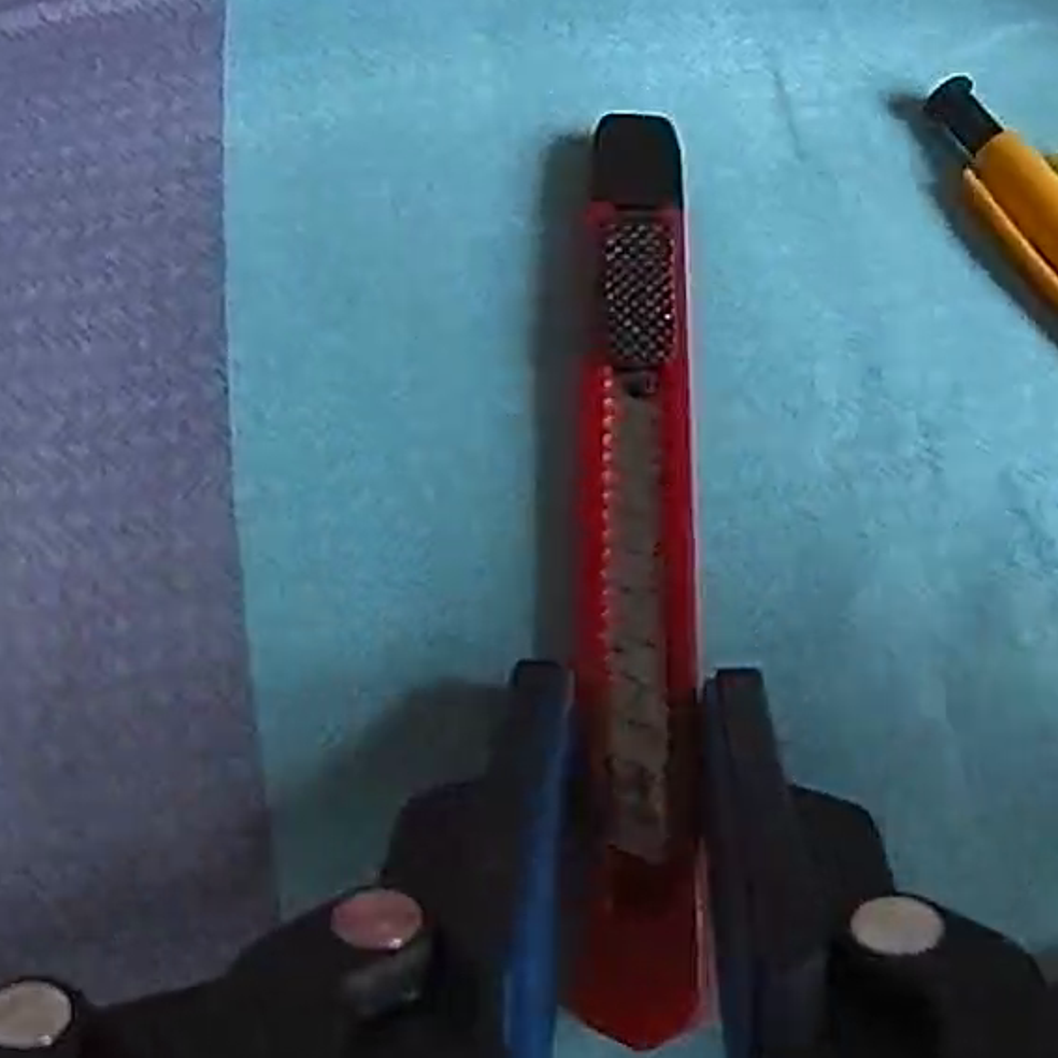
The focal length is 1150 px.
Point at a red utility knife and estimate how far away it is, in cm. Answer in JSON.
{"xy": [642, 969], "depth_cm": 10.9}
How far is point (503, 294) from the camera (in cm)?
15.1
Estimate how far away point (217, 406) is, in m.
0.137
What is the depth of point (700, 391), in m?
0.149
